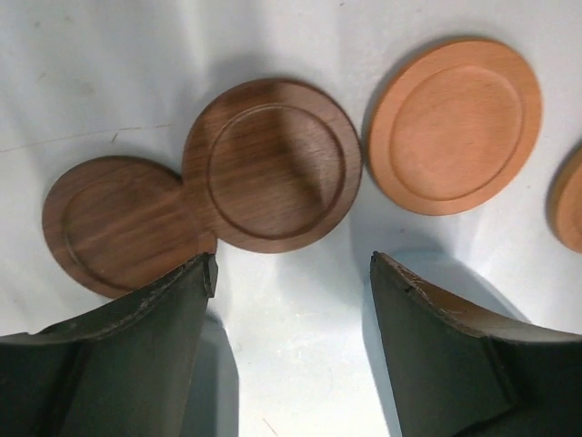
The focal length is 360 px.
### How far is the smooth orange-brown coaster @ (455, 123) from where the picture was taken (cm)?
roughly 17.8 cm

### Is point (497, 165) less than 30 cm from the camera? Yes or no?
yes

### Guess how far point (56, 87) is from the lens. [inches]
roughly 6.3 in

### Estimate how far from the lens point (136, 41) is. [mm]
roughly 155 mm

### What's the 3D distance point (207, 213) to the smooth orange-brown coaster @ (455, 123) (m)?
roughly 0.134 m

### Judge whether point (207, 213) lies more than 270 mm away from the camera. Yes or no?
no

